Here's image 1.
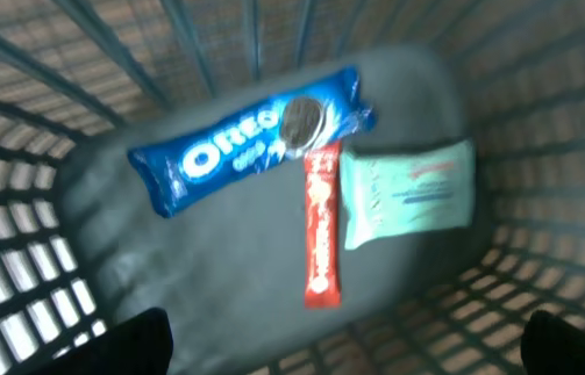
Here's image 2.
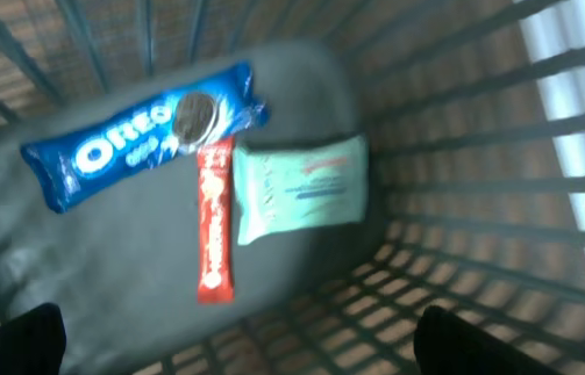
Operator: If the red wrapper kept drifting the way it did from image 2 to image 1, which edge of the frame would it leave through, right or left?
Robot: right
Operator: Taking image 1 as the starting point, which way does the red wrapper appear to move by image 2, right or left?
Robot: left
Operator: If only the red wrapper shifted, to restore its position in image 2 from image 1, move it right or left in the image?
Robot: left
